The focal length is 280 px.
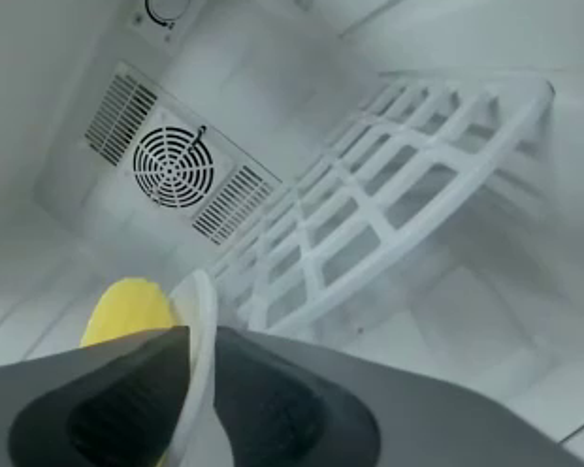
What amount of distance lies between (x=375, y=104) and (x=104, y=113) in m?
0.239

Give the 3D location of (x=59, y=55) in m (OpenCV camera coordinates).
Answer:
(-0.182, -0.144, 0.149)

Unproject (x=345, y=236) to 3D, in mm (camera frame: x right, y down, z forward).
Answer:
(23, 1, 126)

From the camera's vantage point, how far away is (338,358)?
0.090m

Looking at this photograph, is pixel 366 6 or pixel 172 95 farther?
pixel 172 95

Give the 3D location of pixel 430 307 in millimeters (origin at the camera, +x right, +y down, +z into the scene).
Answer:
(127, 69, 267)

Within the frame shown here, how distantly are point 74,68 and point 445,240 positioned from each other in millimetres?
392

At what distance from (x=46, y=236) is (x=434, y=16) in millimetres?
392

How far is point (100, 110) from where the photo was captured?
21.1 cm

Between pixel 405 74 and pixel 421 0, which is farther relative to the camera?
pixel 405 74

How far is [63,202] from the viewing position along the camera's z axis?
25.8 cm

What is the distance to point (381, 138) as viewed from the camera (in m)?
0.157

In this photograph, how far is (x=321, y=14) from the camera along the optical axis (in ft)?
0.525

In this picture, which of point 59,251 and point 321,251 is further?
point 59,251

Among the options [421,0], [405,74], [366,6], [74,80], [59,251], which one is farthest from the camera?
[59,251]

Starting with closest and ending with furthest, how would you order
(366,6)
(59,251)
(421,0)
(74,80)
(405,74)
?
(421,0) → (366,6) → (405,74) → (74,80) → (59,251)

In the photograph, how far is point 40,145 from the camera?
209 millimetres

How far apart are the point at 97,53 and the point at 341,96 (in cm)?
22.5

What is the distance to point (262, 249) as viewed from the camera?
186mm

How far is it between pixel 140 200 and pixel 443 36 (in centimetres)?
28.0

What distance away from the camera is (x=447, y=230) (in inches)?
11.32

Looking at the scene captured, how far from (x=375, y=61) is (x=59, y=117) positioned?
11.46 inches

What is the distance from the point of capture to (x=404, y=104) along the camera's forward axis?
0.514 ft
